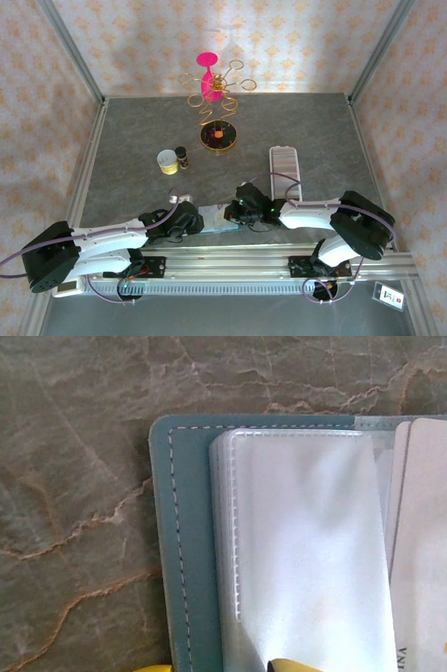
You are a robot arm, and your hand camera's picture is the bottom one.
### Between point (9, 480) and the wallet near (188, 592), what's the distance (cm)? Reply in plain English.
Roughly 4.3 cm.

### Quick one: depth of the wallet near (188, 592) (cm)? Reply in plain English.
I'd say 9.0 cm.

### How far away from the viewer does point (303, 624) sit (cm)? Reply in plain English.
Estimated at 9.5 cm.

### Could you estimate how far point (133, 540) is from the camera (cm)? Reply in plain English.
8.9 cm or so.

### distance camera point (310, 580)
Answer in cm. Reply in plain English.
Approximately 9.6 cm.

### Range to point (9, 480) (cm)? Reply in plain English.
Point (9, 480) sits about 7.9 cm away.

